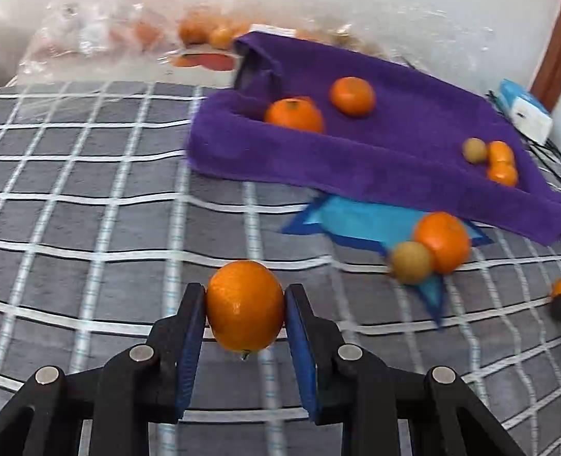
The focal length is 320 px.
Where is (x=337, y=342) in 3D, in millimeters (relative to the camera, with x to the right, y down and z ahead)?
(17, 33, 87)

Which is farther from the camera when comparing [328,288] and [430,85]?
[430,85]

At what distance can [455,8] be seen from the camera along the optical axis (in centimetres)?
39.7

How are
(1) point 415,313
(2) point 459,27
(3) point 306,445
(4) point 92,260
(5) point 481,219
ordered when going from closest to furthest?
(3) point 306,445
(4) point 92,260
(1) point 415,313
(5) point 481,219
(2) point 459,27

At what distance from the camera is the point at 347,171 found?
0.197m

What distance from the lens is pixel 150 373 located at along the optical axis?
7.0 centimetres

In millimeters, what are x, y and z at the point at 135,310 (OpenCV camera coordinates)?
(-65, 39, 131)

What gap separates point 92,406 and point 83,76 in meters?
0.287

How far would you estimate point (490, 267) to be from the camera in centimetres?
19.9

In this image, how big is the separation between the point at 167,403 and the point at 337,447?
0.085m

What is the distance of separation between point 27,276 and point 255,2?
15.82 inches

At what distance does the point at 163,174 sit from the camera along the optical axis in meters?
0.185

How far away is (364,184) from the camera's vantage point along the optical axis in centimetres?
20.1

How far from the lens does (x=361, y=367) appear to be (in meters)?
0.074

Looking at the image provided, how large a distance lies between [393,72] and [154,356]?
1.247 feet

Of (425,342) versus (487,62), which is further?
(487,62)

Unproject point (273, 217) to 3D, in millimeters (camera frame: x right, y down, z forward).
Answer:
(-4, -6, 186)

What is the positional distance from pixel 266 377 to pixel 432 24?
1.621 ft

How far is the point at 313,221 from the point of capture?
18.9 cm

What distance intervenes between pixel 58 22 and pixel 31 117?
0.126 metres

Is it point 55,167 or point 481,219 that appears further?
point 481,219

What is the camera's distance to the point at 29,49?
20.2cm

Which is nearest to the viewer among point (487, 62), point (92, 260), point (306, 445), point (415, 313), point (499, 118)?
point (306, 445)
